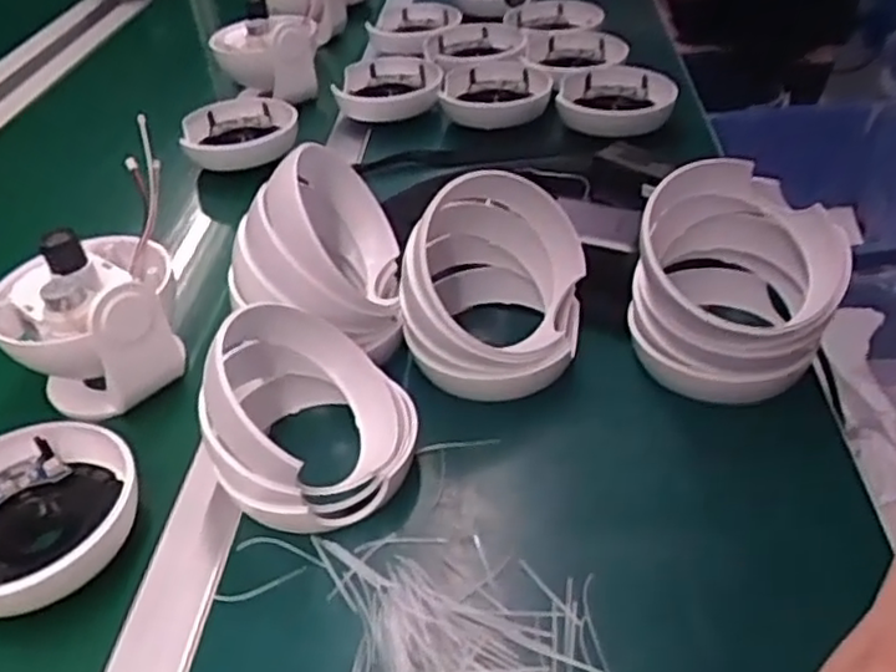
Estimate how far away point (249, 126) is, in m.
0.784
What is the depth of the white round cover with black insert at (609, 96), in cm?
81.9
